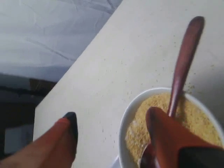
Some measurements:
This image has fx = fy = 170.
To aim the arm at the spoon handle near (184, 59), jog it 6 cm right and 3 cm up.
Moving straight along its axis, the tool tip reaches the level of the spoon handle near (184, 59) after 5 cm.
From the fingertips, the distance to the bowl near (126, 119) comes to 10 cm.
